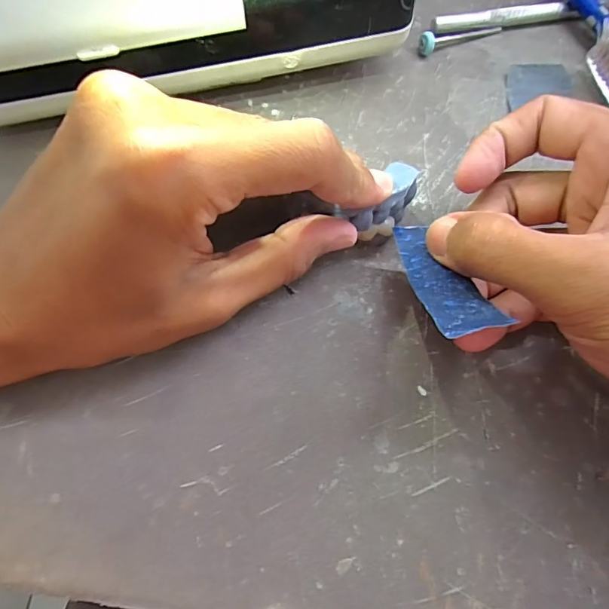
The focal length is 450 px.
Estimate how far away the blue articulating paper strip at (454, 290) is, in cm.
14.9
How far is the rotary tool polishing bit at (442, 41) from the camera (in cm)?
22.3
